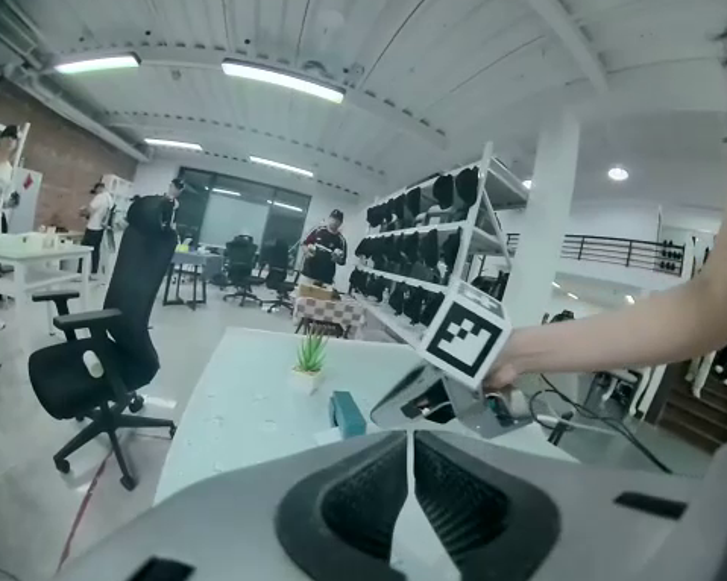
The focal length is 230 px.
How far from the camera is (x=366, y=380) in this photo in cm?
51.0

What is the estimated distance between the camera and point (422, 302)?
4.878 ft

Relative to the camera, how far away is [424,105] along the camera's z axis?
2.092 meters

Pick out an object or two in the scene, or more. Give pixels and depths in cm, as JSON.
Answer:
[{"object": "stapler", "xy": [348, 413], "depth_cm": 29.2}]

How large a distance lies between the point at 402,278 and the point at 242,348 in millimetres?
1507

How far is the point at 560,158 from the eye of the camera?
1133 millimetres

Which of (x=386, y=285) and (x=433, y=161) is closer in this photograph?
(x=386, y=285)

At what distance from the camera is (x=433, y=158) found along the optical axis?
3134mm

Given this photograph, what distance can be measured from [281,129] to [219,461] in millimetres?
4366

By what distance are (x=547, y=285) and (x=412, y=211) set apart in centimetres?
124.6

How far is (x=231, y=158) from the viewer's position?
14.799 ft

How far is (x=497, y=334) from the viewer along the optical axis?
0.170 metres

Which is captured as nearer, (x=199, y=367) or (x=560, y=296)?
(x=199, y=367)

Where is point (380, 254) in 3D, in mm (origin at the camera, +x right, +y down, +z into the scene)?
(171, -387, 2409)

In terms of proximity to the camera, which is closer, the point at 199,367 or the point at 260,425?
the point at 260,425

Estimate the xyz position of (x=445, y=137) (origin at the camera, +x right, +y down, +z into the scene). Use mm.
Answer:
(956, -1976, 2513)

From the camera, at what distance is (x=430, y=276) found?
2028mm

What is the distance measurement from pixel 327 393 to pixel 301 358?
0.086 metres
